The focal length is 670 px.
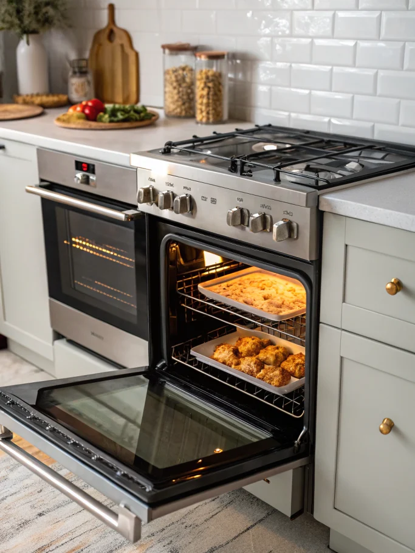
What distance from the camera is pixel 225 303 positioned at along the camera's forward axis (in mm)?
1956

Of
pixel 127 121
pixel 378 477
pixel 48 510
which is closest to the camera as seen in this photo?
pixel 378 477

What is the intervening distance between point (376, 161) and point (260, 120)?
33.6 inches

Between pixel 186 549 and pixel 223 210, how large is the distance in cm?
97

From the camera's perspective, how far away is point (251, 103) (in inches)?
108

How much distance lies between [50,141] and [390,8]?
49.2 inches

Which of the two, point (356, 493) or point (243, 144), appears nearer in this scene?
point (356, 493)

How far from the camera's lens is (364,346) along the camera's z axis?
5.28 ft

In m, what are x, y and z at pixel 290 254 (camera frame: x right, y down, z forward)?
(0.21, -0.06, 1.67)

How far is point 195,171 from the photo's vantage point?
73.3 inches

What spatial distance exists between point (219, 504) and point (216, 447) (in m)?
0.57

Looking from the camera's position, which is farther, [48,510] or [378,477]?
[48,510]

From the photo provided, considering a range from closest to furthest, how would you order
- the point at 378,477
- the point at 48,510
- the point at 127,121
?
the point at 378,477, the point at 48,510, the point at 127,121

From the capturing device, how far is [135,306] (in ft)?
7.56

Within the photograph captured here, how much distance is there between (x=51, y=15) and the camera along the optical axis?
3.29 m

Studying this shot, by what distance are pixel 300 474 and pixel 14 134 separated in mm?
1679

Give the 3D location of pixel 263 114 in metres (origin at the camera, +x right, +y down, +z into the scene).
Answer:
(0.22, -0.65, 2.69)

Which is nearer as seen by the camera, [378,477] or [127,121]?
[378,477]

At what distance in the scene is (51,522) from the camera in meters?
2.04

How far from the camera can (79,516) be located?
2061mm

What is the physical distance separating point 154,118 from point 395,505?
177 cm

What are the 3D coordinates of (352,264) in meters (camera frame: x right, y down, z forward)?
(0.34, -0.03, 1.59)

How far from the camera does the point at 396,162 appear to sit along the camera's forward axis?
192 centimetres
